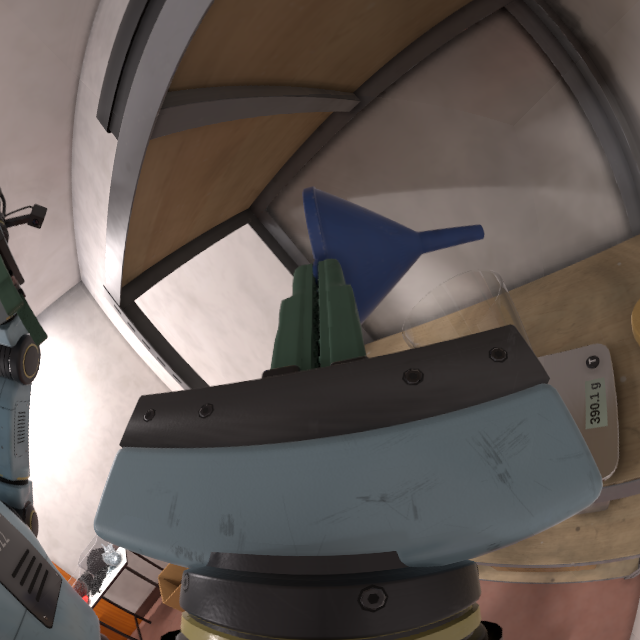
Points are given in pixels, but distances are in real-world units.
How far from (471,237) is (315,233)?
0.398 feet

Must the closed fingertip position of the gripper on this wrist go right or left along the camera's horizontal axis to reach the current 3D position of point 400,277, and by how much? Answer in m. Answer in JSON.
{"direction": "right", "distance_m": 0.056}

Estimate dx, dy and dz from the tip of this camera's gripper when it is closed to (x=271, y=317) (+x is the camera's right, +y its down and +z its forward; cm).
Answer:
(-15.5, 1.4, 75.5)

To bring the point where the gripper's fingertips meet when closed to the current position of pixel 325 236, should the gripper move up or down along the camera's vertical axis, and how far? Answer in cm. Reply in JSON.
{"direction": "up", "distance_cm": 2.4}

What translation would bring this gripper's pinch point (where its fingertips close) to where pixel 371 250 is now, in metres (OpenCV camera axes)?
(0.031, -0.020, 0.017)

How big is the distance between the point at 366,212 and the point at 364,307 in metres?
0.063

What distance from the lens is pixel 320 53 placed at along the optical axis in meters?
0.215

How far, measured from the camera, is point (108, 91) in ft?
0.553

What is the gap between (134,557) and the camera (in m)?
1.570

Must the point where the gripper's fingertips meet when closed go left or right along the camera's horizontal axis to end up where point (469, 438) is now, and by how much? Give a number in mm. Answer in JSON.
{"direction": "right", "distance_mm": 26}

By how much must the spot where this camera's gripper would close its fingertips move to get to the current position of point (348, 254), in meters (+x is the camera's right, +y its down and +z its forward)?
(0.016, -0.015, 0.009)

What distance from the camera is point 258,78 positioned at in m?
0.203

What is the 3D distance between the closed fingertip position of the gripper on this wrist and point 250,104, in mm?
200

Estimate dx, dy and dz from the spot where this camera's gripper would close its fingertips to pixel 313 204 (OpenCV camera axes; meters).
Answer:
(-0.004, -0.045, 0.007)

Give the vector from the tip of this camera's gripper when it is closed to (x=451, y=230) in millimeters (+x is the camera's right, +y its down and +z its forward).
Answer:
(96, -43, 38)

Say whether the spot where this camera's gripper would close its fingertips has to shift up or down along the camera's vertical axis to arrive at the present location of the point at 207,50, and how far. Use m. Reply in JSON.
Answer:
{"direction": "up", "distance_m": 0.169}

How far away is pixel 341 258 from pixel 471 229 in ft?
0.361

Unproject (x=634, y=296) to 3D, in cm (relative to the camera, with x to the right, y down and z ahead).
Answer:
(42.2, -3.2, 21.6)

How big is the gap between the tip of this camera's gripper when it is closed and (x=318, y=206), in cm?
4.5

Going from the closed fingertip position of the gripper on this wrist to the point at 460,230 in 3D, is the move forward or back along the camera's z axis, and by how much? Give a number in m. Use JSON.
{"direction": "forward", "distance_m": 0.036}
